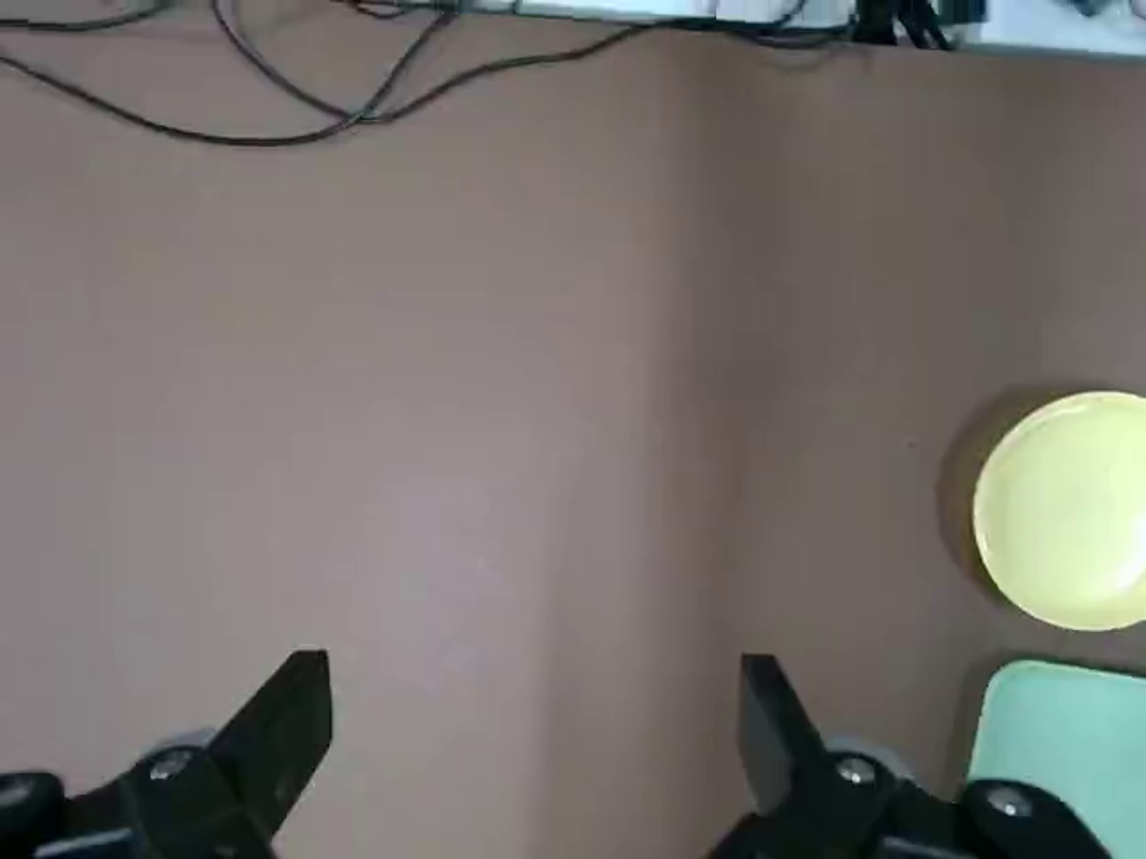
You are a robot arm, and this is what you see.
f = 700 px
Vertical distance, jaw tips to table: 40 centimeters
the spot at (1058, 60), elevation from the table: 0 centimeters
